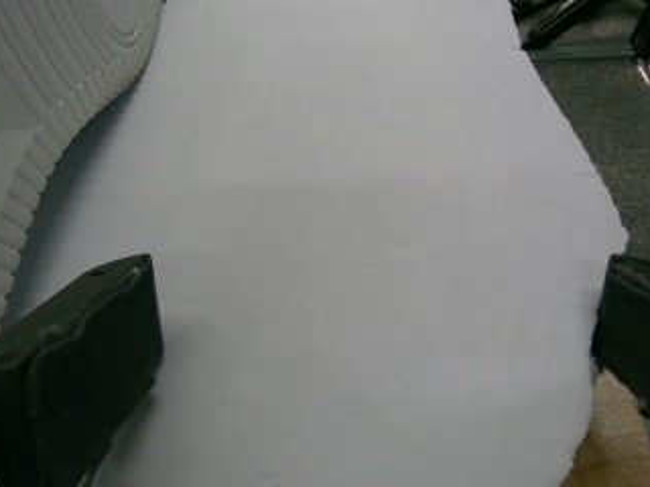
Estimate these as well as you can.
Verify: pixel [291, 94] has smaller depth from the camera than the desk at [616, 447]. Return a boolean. False
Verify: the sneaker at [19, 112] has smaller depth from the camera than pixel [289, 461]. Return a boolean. False
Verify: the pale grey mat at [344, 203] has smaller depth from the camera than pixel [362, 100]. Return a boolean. True
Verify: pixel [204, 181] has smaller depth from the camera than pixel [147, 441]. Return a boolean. False
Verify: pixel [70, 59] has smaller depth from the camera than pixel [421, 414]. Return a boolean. False
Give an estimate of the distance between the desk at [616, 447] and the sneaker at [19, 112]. Roughly 155 millimetres.
